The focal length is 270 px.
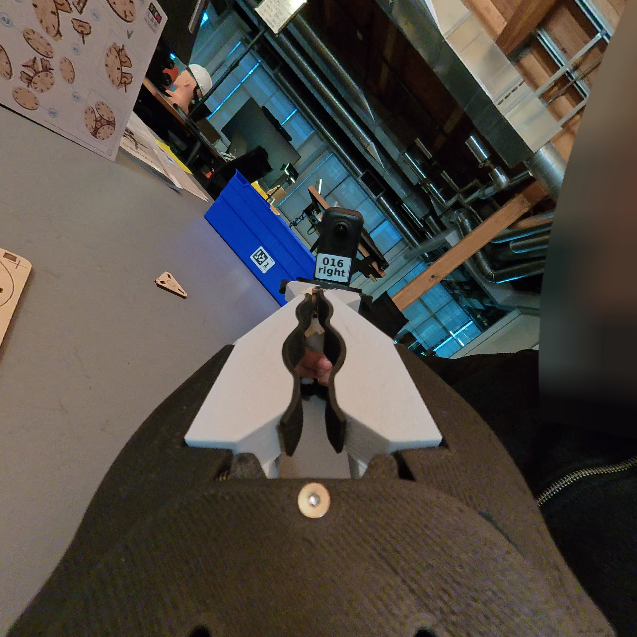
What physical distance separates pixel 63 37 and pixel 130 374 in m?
0.308

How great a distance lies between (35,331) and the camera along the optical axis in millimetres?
119

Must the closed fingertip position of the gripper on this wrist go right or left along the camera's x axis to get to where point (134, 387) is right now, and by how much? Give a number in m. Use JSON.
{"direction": "left", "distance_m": 0.096}

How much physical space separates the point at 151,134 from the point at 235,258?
0.426 meters

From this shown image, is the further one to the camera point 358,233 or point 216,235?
point 216,235

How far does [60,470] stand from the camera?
0.307ft

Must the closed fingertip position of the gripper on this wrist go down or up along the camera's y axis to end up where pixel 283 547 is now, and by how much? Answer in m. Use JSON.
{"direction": "down", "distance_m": 0.052}

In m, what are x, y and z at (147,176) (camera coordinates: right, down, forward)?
(-0.249, -0.207, 0.389)

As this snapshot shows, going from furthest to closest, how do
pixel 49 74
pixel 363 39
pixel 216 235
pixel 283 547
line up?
pixel 363 39 > pixel 216 235 > pixel 49 74 > pixel 283 547

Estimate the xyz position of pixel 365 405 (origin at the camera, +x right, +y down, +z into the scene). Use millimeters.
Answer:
(13, 24, 73)

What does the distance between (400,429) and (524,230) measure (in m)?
3.314

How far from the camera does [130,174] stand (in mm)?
346

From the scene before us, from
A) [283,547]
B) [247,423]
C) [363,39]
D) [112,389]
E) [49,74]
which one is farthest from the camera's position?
[363,39]

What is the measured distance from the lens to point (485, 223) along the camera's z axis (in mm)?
2711

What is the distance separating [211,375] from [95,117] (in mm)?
367

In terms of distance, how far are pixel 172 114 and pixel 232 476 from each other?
2.767 m

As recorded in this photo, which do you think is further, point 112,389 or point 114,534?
point 112,389

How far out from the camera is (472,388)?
1.130 feet

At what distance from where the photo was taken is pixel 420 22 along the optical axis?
6.960ft

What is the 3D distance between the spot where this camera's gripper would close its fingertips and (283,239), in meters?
0.347

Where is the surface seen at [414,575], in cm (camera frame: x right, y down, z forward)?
(1.5, 4.0, 4.1)

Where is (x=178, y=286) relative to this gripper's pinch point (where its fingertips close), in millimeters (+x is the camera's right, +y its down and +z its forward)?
(-126, -14, 88)

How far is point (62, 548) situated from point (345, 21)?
5.607 meters

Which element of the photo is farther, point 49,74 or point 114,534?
point 49,74

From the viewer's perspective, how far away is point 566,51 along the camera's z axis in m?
2.213

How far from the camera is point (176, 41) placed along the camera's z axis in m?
0.336

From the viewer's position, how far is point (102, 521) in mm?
50
